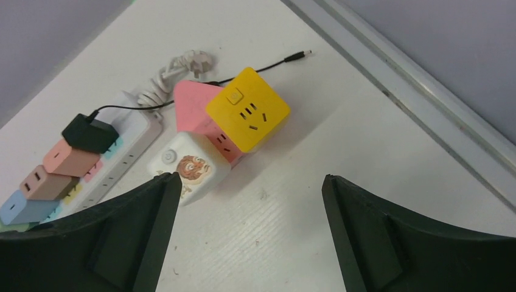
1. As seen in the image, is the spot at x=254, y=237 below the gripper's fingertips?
Yes.
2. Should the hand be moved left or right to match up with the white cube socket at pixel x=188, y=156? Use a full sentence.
The lateral correction needed for the white cube socket at pixel x=188, y=156 is to the left.
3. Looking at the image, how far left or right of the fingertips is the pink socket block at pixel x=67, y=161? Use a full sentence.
Measured sideways from the fingers, the position of the pink socket block at pixel x=67, y=161 is 8.9 inches to the left.
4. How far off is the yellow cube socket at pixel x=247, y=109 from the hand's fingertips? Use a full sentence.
The yellow cube socket at pixel x=247, y=109 lies roughly 4.1 inches from the fingertips.
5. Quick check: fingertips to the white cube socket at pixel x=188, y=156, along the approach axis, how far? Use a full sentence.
The approach depth from the fingertips to the white cube socket at pixel x=188, y=156 is about 2.7 inches.
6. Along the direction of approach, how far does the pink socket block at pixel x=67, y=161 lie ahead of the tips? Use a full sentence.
The gripper's remaining advance to be level with the pink socket block at pixel x=67, y=161 is 4.2 inches.
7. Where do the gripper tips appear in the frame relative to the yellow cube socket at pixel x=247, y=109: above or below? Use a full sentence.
In the frame, the gripper tips are below the yellow cube socket at pixel x=247, y=109.
